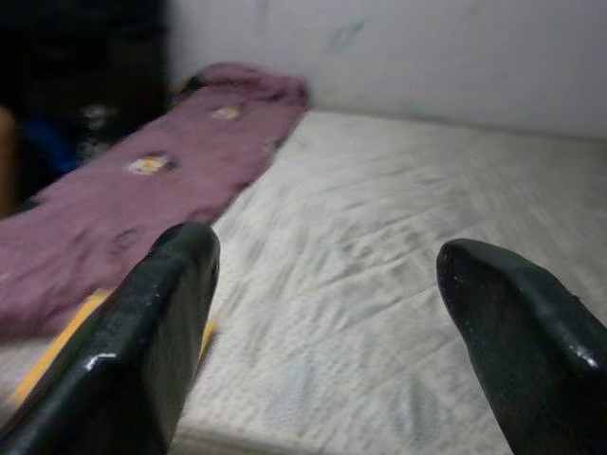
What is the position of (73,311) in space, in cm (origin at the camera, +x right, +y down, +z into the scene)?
(-31.6, 11.4, 52.4)

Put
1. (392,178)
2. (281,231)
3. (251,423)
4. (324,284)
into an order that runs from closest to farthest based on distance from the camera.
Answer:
(251,423)
(324,284)
(281,231)
(392,178)

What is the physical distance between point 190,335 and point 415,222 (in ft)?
2.583

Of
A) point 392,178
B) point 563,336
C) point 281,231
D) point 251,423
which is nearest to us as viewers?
point 563,336

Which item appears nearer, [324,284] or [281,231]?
[324,284]

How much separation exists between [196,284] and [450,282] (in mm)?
62

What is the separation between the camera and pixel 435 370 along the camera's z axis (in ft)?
1.660

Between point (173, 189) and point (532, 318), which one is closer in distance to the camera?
point (532, 318)

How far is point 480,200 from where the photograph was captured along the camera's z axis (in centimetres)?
92.4

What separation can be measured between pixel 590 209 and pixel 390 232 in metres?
0.528

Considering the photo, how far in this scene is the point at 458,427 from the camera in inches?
17.39

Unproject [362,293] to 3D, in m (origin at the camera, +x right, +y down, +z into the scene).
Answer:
(0.092, 0.106, 0.625)

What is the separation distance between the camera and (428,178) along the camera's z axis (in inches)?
39.63

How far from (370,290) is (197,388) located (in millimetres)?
301

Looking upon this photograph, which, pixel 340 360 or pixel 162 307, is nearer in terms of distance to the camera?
pixel 162 307

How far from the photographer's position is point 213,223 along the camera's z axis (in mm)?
779

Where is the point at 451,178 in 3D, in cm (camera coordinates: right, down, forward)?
(38.5, -13.0, 101.5)

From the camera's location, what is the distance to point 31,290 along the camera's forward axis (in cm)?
51.6

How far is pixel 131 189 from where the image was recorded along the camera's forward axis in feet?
2.769

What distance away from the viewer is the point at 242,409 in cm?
44.8

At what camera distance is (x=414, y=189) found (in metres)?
0.953

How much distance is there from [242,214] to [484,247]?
74.5 cm
